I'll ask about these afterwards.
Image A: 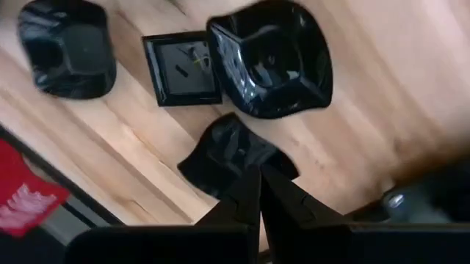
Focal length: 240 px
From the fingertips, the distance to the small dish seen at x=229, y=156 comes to 11.7cm.
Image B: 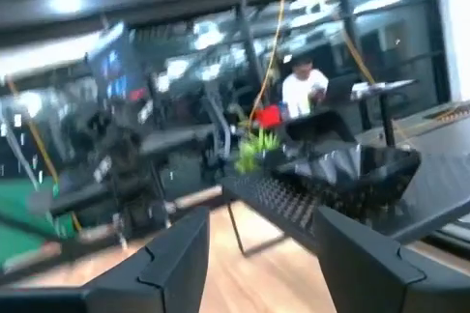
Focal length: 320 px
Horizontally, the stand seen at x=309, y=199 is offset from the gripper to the right.
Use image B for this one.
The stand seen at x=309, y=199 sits 33.3cm from the camera.
